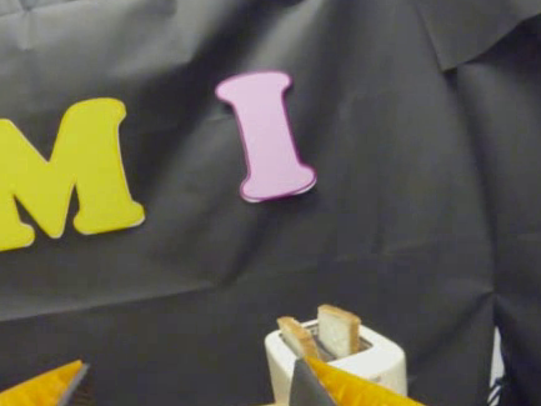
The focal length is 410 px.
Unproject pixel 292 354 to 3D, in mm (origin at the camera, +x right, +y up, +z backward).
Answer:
(33, -199, -441)

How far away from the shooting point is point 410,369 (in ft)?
2.792

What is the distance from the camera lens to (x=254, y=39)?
0.869 m

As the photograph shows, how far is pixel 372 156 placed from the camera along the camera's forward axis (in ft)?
2.899

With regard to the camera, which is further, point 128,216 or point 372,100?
point 372,100

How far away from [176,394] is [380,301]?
1.638 ft

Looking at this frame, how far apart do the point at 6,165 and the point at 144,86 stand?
351 millimetres

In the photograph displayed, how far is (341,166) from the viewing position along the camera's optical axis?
2.876ft

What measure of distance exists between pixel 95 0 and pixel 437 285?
110.1 cm

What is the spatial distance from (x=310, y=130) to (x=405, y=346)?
59.6 cm

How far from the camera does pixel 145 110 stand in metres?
0.787

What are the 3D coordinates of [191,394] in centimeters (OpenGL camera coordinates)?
(-15.0, -46.7, -76.0)

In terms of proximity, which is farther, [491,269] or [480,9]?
[491,269]

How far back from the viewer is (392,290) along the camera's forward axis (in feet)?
2.807

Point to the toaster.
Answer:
(334, 360)

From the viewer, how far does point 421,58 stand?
912mm

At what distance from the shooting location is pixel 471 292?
0.850m
